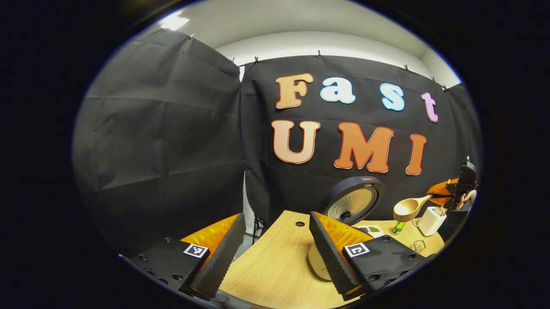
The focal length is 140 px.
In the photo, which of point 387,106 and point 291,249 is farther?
point 387,106

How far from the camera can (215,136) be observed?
77.7cm

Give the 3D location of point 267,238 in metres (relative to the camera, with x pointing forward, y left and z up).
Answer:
(0.546, 0.042, -0.447)

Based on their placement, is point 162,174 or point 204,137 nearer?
point 162,174

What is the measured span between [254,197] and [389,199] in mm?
1042

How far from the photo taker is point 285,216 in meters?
0.81

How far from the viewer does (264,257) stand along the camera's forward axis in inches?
15.83

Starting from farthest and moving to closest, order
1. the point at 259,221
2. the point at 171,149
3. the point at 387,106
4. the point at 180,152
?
the point at 259,221 → the point at 387,106 → the point at 180,152 → the point at 171,149

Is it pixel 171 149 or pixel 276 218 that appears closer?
pixel 171 149

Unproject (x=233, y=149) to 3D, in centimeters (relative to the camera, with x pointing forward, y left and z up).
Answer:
(93.8, 30.6, 5.9)

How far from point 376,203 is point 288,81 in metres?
0.97

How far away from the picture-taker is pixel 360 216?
1.288 ft

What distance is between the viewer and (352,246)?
0.06m

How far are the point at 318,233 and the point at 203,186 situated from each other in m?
0.72

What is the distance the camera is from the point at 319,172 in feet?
2.67

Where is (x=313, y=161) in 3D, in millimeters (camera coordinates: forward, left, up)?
(824, -230, -36)

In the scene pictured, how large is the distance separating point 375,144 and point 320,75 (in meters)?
0.63

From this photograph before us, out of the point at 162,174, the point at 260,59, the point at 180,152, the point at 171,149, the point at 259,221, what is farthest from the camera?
the point at 259,221

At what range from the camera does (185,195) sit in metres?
0.55

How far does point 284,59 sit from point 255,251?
1.42 m

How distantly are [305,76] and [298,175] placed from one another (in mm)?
792

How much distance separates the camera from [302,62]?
79.9cm

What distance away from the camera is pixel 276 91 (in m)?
0.89
